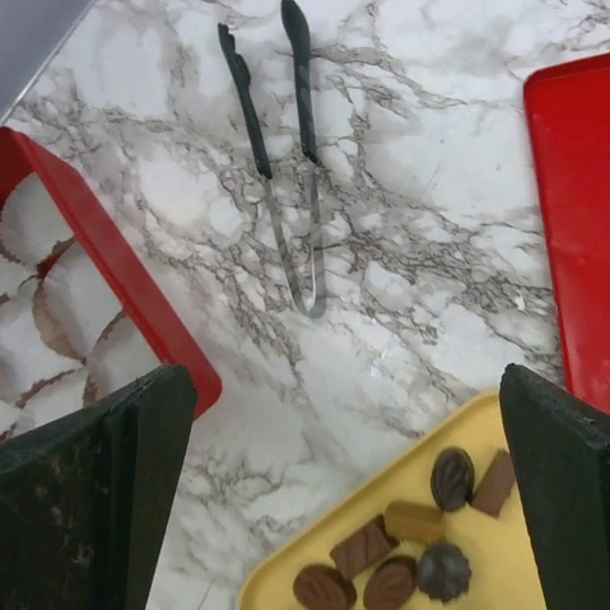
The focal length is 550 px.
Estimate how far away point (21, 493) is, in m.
0.076
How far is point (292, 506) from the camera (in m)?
0.339
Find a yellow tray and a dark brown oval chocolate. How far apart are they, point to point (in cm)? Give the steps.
Yellow tray: pixel (493, 539), depth ≈ 30.5 cm
Dark brown oval chocolate: pixel (392, 583), depth ≈ 29.7 cm
Offset across the image ≈ 6.0 cm
Depth offset = 30.5 - 29.7 = 0.8 cm
Straight-line distance = √(offset across the image² + depth offset²) = √(6.0² + 0.8²) = 6.1 cm
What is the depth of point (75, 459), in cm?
9.1
